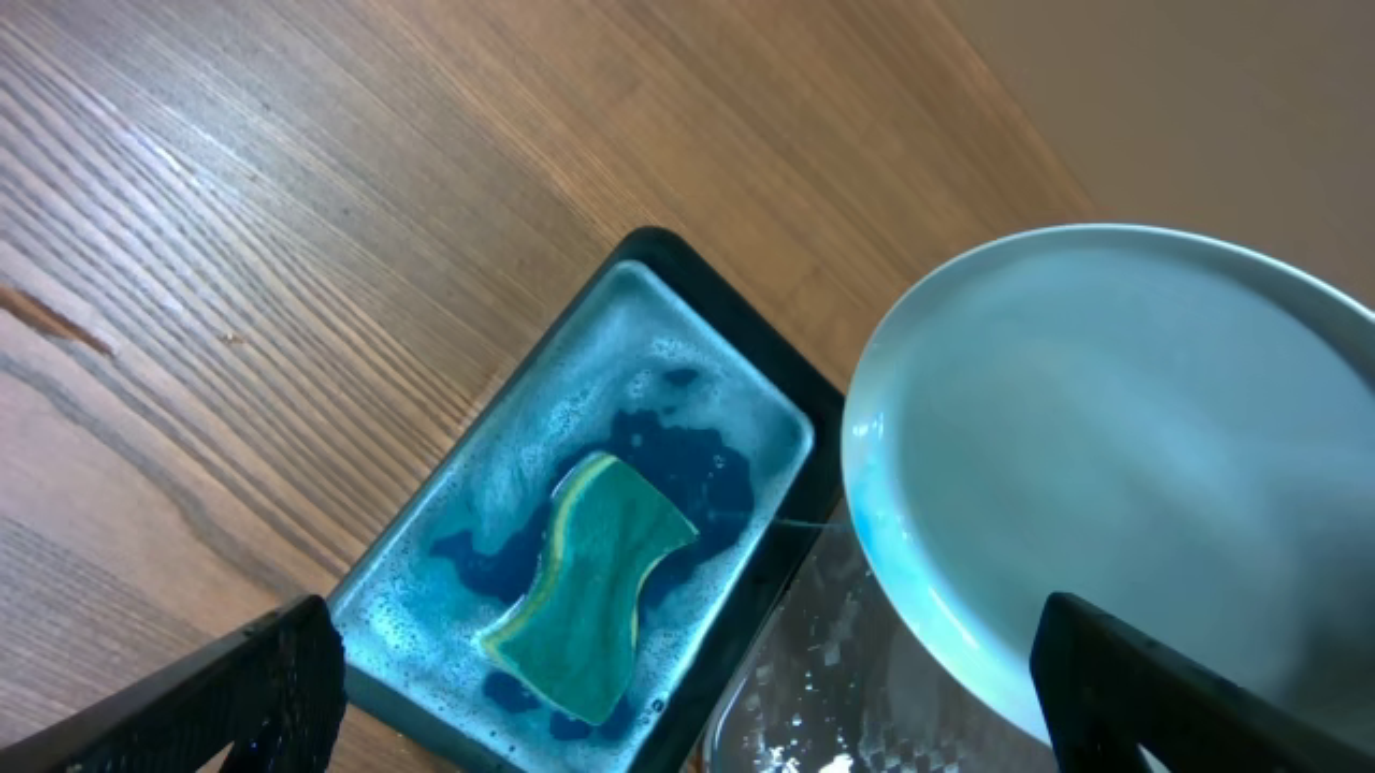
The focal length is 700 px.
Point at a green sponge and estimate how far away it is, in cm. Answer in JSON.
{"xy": [585, 591], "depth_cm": 36.6}
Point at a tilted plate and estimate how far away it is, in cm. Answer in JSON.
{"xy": [1163, 473], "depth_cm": 21.2}
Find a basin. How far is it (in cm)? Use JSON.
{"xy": [465, 494], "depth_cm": 34.6}
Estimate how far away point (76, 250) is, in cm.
28.9
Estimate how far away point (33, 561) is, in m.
0.27
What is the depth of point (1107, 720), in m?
0.08
